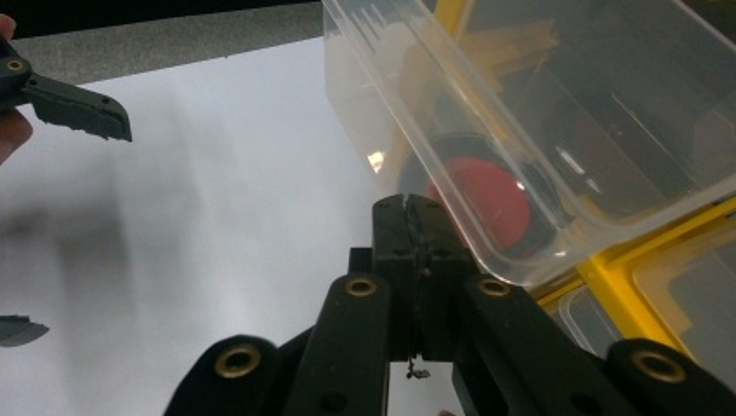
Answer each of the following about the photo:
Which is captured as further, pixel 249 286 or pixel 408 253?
pixel 249 286

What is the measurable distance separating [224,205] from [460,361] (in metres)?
0.232

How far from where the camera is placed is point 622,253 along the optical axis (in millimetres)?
131

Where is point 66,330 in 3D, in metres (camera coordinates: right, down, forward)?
(-0.180, 0.074, 0.224)

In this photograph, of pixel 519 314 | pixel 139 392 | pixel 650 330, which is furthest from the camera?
pixel 139 392

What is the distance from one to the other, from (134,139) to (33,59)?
1.281 m

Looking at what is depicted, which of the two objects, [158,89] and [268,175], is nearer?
[268,175]

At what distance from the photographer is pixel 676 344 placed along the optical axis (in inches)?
5.01

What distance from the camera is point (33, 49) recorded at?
1.136 meters

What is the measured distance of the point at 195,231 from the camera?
26.0cm

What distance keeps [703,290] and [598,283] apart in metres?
0.032

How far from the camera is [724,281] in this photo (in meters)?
0.107

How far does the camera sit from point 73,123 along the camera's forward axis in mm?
180

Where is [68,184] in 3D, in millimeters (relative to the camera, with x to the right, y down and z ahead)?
(-214, -16, 268)

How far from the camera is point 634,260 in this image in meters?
0.132

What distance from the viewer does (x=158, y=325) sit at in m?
0.230

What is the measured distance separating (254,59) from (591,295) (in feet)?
1.049
